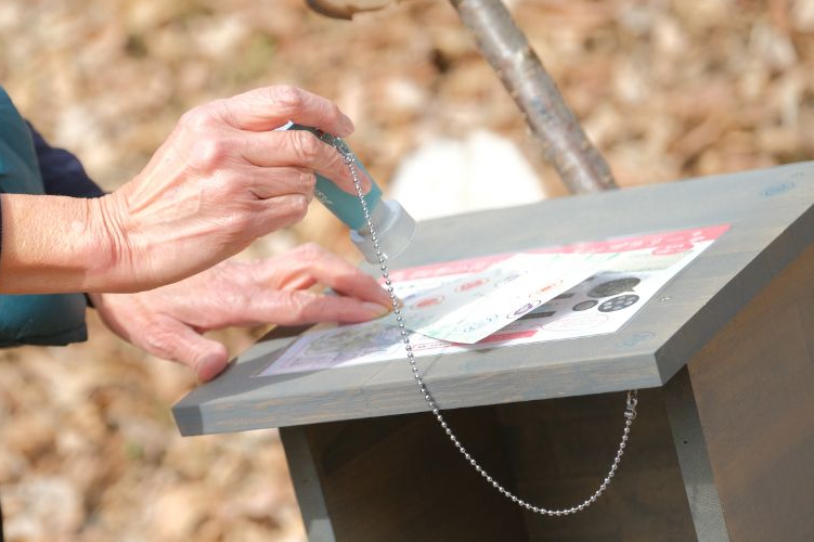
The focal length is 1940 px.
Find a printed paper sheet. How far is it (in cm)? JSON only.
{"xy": [508, 300], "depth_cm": 86.1}
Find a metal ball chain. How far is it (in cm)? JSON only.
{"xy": [426, 391], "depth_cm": 80.2}
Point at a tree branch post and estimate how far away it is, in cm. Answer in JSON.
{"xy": [509, 51], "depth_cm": 110.9}
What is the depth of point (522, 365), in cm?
78.2
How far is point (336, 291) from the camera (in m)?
0.966
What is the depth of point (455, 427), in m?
1.000
